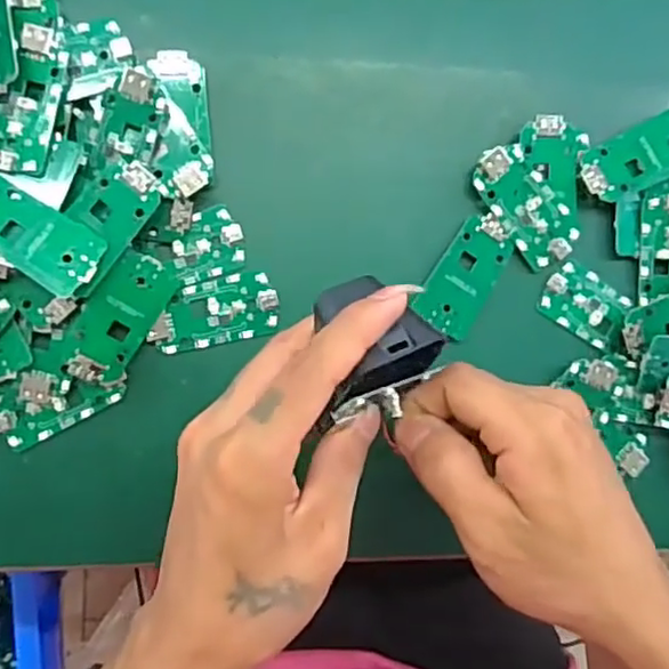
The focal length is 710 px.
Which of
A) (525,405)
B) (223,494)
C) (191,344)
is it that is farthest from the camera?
(191,344)

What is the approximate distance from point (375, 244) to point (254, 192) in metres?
0.065

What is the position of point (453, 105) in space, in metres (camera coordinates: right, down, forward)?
(0.060, -0.115, 0.358)

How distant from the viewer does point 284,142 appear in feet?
1.160

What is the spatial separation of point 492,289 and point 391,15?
0.492 feet

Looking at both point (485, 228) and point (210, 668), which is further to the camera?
point (485, 228)

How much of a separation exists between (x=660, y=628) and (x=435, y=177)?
8.68 inches

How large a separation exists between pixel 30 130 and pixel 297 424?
0.190m

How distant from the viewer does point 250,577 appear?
9.44 inches

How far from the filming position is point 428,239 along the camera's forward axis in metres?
0.356

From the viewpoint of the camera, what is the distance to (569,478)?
9.92 inches

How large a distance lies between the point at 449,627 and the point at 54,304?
0.316m

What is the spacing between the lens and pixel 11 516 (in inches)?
13.53

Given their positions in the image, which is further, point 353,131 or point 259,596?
point 353,131

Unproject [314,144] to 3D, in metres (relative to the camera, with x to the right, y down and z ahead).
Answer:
(-0.010, -0.095, 0.355)

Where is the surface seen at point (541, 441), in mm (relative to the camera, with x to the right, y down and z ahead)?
(73, 38, 253)

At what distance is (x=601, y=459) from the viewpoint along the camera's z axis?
26.7 cm

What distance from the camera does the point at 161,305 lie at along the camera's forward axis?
340mm

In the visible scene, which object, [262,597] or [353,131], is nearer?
[262,597]

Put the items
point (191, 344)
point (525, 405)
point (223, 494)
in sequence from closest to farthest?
1. point (223, 494)
2. point (525, 405)
3. point (191, 344)

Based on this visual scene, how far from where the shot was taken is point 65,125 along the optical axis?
1.072 ft

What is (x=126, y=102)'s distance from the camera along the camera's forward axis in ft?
1.061

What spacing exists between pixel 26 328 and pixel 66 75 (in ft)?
0.380
